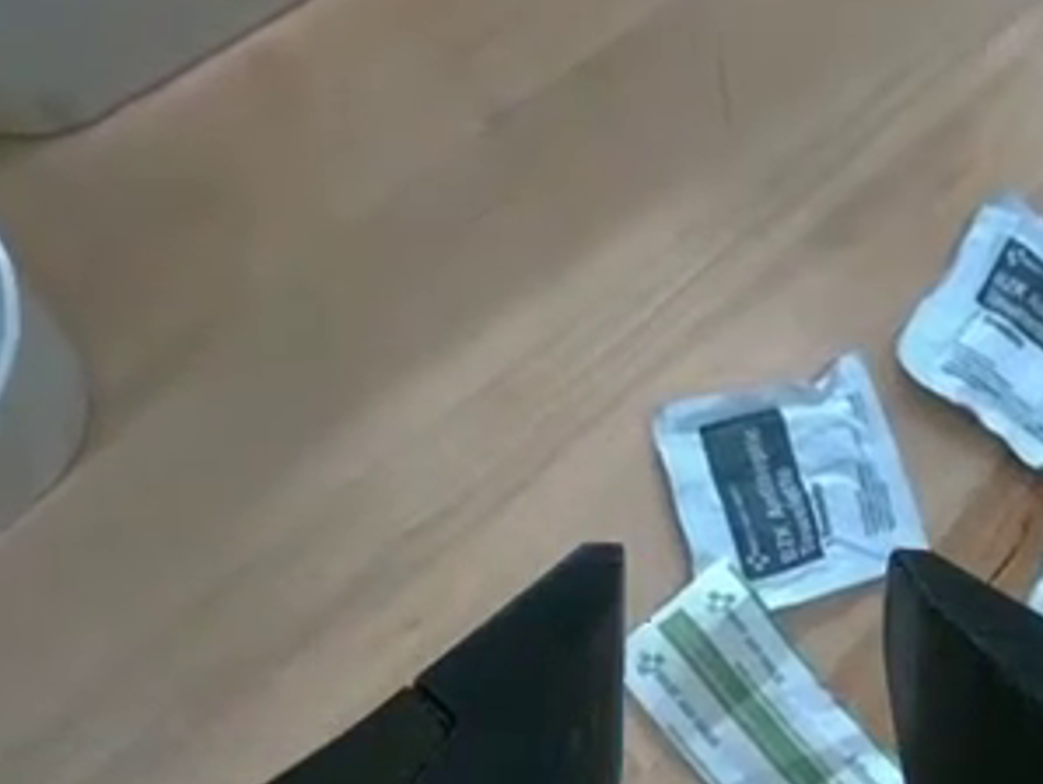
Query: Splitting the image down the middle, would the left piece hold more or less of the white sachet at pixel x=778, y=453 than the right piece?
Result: less
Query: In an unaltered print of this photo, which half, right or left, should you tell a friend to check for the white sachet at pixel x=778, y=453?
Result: right
